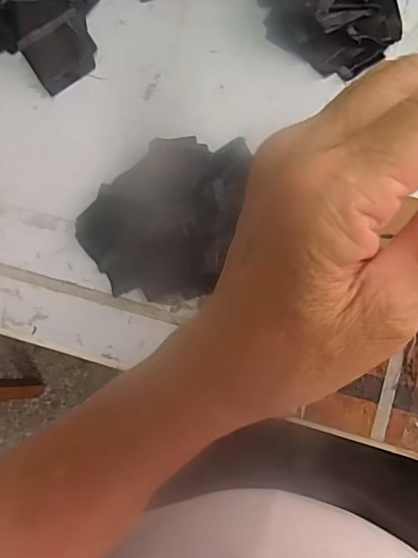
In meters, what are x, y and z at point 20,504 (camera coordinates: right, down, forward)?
(-0.077, 0.094, 0.211)

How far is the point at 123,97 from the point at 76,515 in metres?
0.326

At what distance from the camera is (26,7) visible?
41.9cm

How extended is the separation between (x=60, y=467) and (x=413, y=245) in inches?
6.29

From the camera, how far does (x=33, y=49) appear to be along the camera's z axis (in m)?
0.429

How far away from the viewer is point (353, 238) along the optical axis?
0.380 feet

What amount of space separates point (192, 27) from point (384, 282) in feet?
1.240

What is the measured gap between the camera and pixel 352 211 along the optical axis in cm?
11.3

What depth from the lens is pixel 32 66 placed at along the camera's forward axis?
1.423 ft

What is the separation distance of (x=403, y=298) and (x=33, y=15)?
16.30 inches

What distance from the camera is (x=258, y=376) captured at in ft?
0.458

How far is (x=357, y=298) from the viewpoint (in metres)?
0.128

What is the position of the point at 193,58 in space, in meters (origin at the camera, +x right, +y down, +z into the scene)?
(-0.011, -0.184, 0.429)

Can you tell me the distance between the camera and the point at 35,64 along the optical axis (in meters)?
0.432

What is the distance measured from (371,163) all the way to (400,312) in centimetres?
3.9

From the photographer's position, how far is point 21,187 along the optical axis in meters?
0.422

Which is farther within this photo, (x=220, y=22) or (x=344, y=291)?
(x=220, y=22)

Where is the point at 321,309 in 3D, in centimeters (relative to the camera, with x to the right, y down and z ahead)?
(2.9, 0.8, 12.6)

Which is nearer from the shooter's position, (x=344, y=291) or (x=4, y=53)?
(x=344, y=291)

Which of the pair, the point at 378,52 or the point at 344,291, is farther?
the point at 378,52

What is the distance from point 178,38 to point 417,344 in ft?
1.037

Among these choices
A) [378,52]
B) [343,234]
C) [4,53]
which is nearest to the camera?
[343,234]

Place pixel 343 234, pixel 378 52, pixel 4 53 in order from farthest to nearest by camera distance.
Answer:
1. pixel 4 53
2. pixel 378 52
3. pixel 343 234
